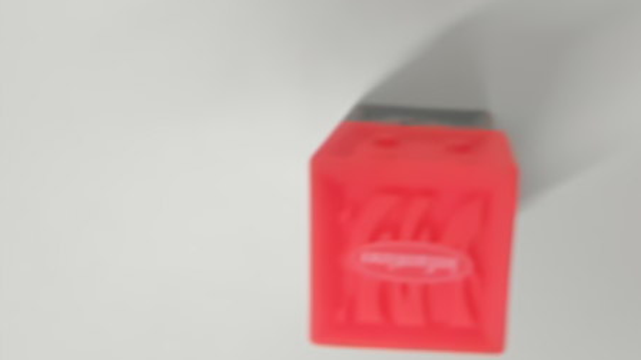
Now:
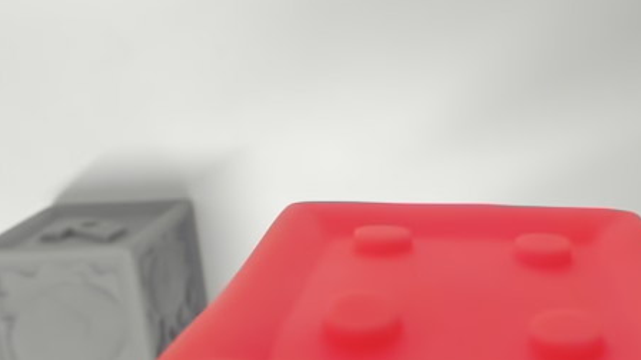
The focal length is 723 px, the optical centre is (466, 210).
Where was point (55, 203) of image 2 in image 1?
[360, 102]
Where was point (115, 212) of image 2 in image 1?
[423, 114]
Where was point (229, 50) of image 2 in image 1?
out of view
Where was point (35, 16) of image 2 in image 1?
out of view
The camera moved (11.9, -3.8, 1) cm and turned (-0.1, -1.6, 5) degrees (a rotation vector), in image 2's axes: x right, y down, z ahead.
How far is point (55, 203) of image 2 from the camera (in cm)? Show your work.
In image 1: (360, 102)
Lens distortion: small
With the camera's turn undone = (360, 102) rotated by (0.1, 1.6, -5) degrees = (371, 110)
Parallax in x = 371 - 55 = 316 px
Pixels from centre = 371 - 466 = -95 px
Depth = (focal length × move right - pixels from centre × move ahead) / parallax = (723 × 11.9 - (-95) × 1) / 316 = (8603.7 - (-95)) / 316 = 8698.7 / 316 = 27.5 cm
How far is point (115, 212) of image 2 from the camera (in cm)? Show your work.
In image 1: (423, 114)
Lens distortion: small
With the camera's turn undone = (423, 114) rotated by (0.1, 1.6, -5) degrees = (435, 116)
Parallax in x = 435 - 115 = 320 px
Pixels from centre = 435 - 466 = -31 px
Depth = (focal length × move right - pixels from centre × move ahead) / parallax = (723 × 11.9 - (-31) × 1) / 320 = (8603.7 - (-31)) / 320 = 8634.7 / 320 = 27.0 cm
